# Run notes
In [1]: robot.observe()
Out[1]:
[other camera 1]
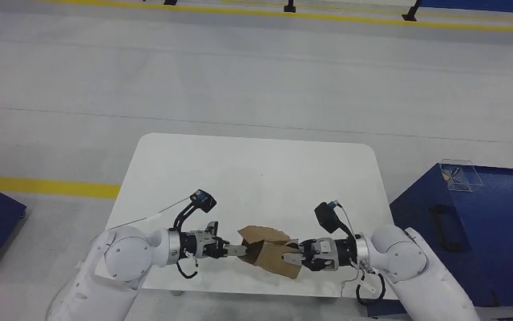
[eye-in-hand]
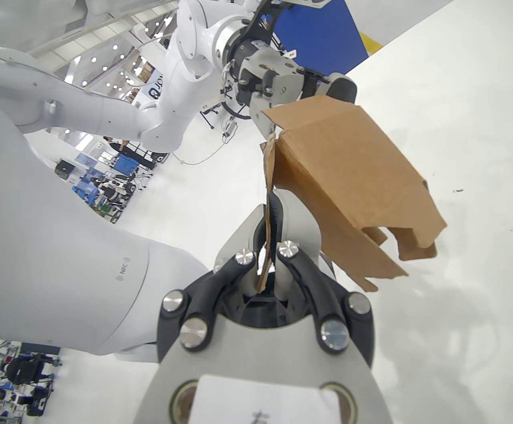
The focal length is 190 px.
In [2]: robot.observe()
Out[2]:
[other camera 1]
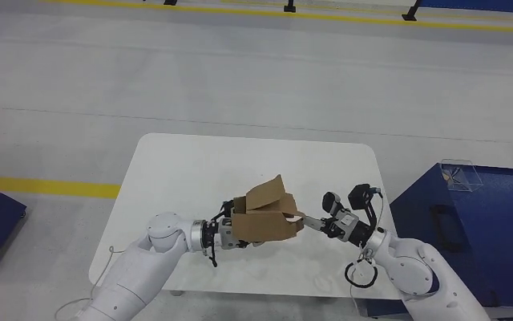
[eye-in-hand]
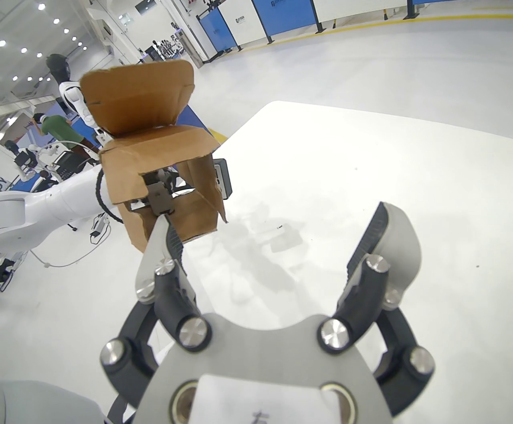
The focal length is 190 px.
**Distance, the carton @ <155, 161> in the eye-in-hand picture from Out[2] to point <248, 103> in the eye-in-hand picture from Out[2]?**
About 287.0 cm.

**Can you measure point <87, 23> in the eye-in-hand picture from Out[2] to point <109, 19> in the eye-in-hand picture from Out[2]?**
About 60.6 cm.

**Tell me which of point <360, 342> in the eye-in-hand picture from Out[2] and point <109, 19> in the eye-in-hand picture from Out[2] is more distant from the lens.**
Point <109, 19> in the eye-in-hand picture from Out[2].

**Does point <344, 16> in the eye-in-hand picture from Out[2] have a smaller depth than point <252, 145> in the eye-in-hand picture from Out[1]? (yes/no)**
No.

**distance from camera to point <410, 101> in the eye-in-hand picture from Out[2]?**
About 140.1 cm.

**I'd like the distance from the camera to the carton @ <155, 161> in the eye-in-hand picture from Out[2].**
About 12.6 cm.

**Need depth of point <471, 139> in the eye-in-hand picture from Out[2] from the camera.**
About 34.7 cm.

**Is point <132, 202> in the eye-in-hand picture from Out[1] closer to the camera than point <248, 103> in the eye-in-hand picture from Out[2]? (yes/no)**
No.

